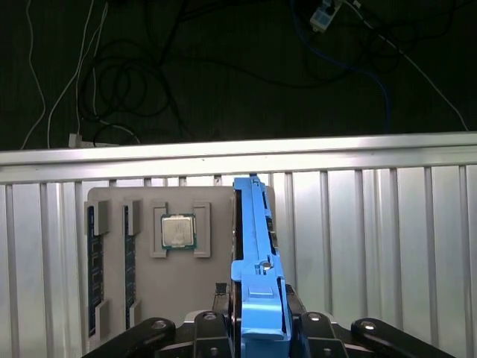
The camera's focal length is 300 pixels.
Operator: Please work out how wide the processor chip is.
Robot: 35mm.
